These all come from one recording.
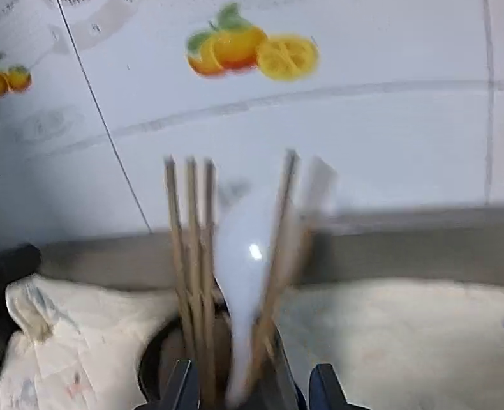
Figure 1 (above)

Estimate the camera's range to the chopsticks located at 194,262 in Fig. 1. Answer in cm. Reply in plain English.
That's 28.8 centimetres.

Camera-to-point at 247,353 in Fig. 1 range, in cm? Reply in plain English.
Maybe 27.3 centimetres.

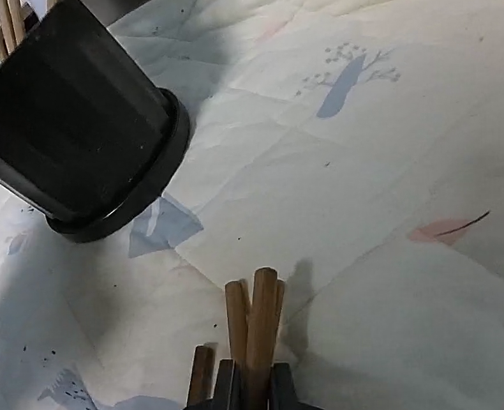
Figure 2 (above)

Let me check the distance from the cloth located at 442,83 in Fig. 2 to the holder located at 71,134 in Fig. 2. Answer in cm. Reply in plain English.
roughly 17.3 centimetres

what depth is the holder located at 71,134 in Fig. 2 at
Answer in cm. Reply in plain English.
Looks like 16.9 centimetres.

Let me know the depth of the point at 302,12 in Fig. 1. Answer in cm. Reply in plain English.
I'd estimate 26.2 centimetres.

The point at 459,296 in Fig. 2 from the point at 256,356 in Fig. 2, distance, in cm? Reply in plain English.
Straight line: 7.0 centimetres.

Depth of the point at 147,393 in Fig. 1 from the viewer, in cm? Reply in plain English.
Looks like 22.9 centimetres.

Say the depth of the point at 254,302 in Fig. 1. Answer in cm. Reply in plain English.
Somewhere near 26.8 centimetres.

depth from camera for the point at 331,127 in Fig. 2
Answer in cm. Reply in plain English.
It's about 17.7 centimetres away.

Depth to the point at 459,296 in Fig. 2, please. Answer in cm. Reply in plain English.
Maybe 11.2 centimetres.

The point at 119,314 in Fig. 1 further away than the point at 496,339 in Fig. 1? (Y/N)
Y

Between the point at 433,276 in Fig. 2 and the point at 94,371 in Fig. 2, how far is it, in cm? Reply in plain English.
Just about 15.3 centimetres.

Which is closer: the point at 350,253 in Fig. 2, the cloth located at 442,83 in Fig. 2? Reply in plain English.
The nearer one is the point at 350,253 in Fig. 2.

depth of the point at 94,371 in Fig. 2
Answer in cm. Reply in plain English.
About 16.3 centimetres from the camera.

